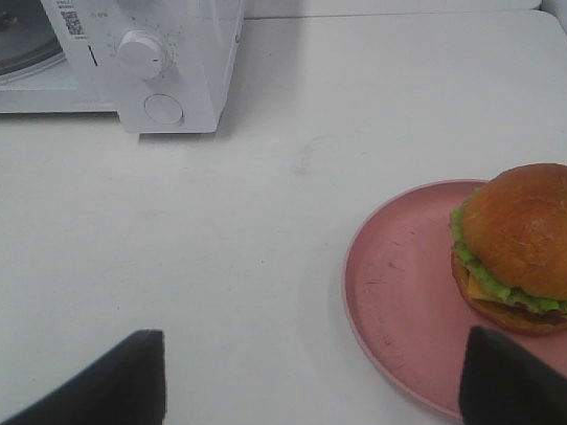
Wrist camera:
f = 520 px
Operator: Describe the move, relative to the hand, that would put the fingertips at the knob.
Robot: Left 5.2 in / up 2.1 in / forward 14.1 in.
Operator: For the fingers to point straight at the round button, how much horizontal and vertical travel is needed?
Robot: Left 5.2 in / up 0.1 in.
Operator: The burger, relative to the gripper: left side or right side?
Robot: Right.
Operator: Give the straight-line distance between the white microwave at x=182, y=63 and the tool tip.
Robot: Approx. 15.6 in.
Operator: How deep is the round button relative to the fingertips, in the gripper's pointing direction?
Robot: Approx. 16.0 in.
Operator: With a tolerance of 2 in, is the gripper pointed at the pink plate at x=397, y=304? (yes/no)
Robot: No.
